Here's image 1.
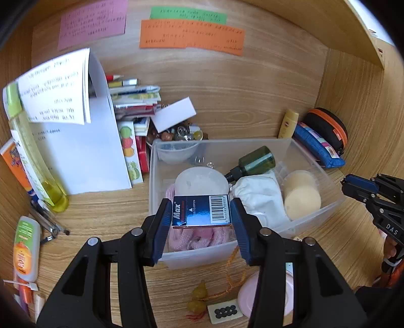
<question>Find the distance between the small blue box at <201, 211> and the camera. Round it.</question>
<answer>about 11 cm</answer>
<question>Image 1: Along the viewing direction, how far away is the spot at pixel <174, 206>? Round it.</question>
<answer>about 12 cm</answer>
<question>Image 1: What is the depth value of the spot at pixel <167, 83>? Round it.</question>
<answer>about 27 cm</answer>
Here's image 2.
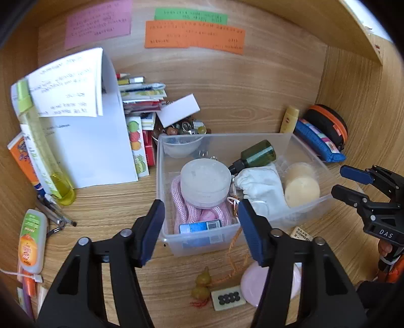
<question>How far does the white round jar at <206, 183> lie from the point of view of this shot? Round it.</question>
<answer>about 18 cm</answer>
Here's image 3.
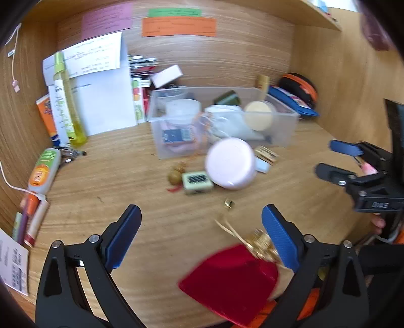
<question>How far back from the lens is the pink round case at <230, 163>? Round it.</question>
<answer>about 18 cm</answer>
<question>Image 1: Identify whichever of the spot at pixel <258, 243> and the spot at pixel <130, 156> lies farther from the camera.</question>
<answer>the spot at pixel <130, 156></answer>
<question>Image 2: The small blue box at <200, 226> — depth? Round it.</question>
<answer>about 16 cm</answer>
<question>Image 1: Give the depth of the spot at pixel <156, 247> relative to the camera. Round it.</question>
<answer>about 7 cm</answer>
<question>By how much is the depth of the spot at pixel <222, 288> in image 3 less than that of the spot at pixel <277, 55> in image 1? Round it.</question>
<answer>18 cm</answer>
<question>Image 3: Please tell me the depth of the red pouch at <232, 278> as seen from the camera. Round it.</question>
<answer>about 11 cm</answer>
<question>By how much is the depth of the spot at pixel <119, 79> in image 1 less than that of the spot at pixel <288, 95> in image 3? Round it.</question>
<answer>19 cm</answer>
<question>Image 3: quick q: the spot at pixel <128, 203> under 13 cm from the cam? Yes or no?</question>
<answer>no</answer>
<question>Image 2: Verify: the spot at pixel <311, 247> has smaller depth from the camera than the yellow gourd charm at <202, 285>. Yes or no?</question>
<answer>yes</answer>
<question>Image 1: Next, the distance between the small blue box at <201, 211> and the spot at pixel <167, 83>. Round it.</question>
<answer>about 26 cm</answer>
